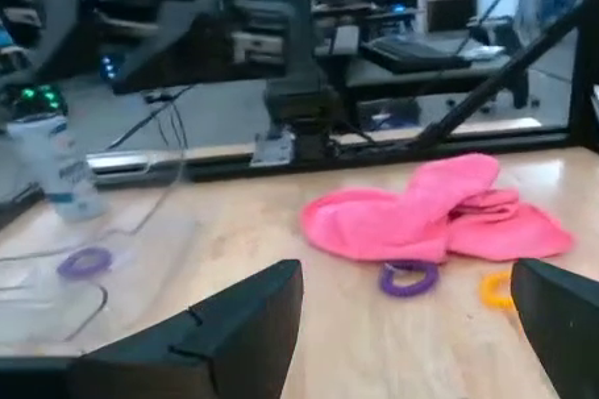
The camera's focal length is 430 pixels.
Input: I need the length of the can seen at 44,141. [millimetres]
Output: Around 132 millimetres long.
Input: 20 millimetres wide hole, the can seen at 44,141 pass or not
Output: No
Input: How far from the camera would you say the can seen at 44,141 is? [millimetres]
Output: It's about 466 millimetres away.
